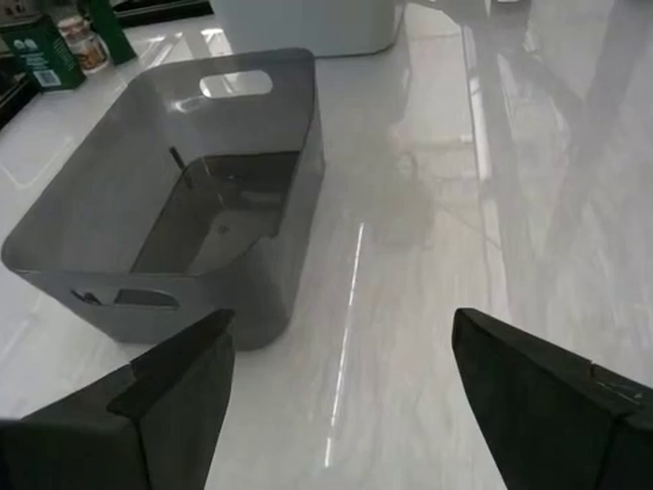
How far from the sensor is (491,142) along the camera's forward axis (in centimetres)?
33.2

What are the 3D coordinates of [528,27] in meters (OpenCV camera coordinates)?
(0.193, -0.208, 0.430)

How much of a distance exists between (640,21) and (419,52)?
7.56 inches

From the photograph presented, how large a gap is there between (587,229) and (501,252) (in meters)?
0.05

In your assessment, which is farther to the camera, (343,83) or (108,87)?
(108,87)

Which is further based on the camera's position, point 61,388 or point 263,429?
point 61,388

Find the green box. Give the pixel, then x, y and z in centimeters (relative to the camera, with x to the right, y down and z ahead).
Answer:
(38, 51), at (-33.0, -22.2, 48.7)

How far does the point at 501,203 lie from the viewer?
291 mm

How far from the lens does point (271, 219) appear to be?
315mm

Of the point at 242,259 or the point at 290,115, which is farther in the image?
the point at 290,115

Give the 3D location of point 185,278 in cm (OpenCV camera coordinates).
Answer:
(-6.0, 1.4, 18.4)

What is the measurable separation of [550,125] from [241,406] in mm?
292

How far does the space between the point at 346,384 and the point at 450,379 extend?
0.05 meters

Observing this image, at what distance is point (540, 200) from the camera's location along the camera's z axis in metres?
0.29

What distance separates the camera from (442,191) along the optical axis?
307 mm

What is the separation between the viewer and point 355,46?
44.0 centimetres

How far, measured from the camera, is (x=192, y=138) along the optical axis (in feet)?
1.16

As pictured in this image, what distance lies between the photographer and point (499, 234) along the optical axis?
27.4 centimetres
